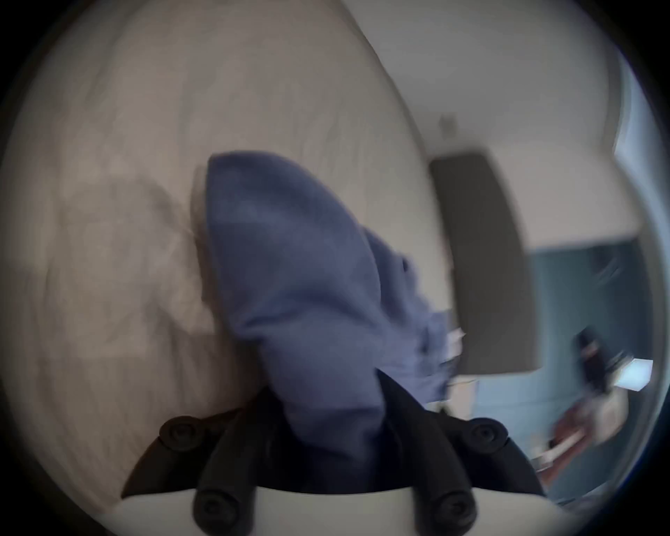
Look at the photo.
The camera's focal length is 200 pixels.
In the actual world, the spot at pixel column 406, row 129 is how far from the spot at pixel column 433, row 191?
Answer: approx. 52.1 centimeters
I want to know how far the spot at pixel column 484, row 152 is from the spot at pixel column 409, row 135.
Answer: approx. 97.7 centimeters
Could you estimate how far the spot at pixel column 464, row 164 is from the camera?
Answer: approx. 109.2 centimeters
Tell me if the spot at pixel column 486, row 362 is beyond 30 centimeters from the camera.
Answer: yes
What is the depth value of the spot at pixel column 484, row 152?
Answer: approx. 101.2 centimeters
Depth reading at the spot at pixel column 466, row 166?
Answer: approx. 107.7 centimeters
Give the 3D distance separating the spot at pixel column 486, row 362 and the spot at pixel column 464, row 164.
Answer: approx. 127.7 centimeters
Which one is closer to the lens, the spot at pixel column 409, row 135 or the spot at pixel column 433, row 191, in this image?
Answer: the spot at pixel column 409, row 135
